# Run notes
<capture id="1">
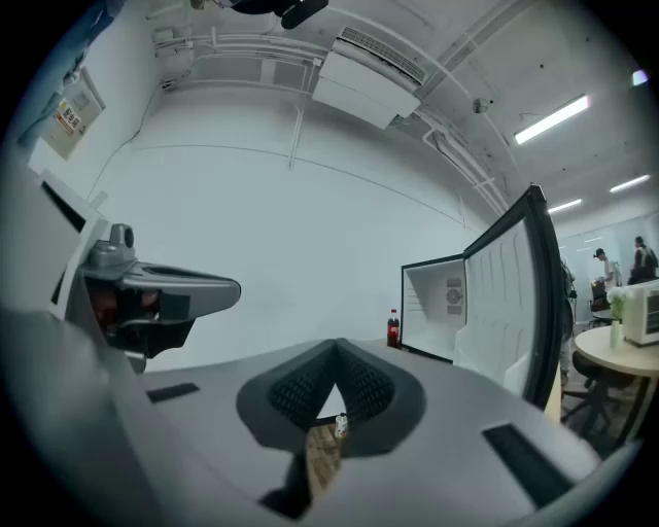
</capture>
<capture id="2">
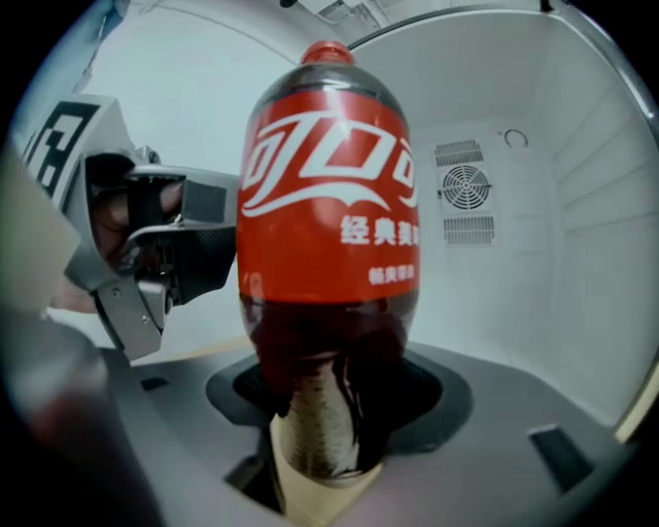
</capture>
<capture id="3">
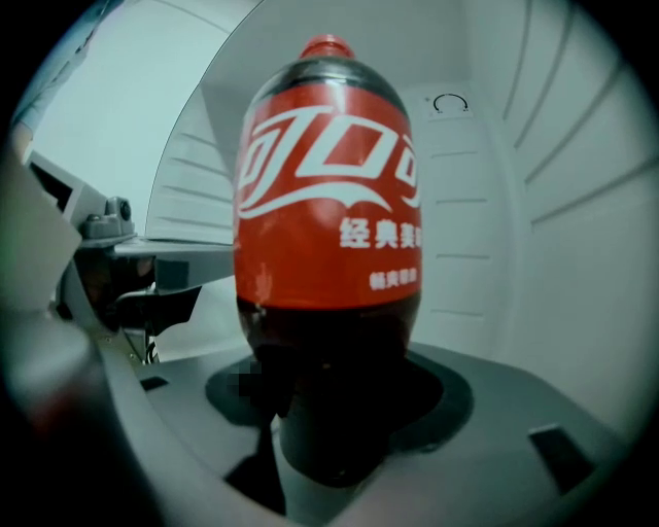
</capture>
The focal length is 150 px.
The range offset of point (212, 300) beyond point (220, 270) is 0.09m.
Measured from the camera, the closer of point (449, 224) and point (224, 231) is point (449, 224).
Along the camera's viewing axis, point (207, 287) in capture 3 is 0.18m out.
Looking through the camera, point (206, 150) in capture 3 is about 0.16m away.
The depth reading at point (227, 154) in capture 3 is 0.18m.
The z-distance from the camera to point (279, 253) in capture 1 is 1.01m.
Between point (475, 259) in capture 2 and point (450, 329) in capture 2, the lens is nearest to point (475, 259) in capture 2.
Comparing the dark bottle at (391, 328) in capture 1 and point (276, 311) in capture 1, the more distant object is point (276, 311) in capture 1.
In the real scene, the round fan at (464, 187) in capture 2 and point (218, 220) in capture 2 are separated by 0.34m, point to point.
